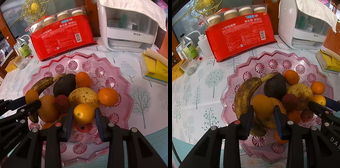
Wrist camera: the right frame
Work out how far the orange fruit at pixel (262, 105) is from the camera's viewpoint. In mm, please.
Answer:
104
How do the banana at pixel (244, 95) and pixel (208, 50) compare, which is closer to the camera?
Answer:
banana at pixel (244, 95)
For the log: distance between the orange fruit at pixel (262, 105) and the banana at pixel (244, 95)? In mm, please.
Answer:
59
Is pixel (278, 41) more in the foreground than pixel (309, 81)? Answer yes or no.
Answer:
No.
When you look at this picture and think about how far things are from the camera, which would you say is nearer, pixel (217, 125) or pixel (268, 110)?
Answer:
pixel (268, 110)
